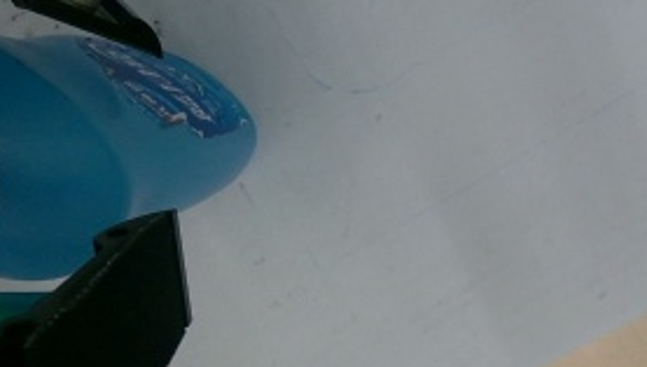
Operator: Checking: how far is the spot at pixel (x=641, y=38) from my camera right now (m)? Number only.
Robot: 0.262
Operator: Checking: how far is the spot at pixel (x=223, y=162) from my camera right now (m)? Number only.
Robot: 0.220
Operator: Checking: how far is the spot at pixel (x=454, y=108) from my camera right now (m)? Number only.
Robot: 0.275
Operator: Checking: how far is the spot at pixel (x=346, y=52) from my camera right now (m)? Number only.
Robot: 0.273
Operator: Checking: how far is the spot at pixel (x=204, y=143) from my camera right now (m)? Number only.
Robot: 0.197
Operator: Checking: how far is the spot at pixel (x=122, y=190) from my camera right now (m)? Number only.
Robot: 0.132
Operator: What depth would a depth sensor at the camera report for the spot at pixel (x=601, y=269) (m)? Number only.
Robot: 0.286
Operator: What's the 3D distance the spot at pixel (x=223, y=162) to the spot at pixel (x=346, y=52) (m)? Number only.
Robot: 0.098
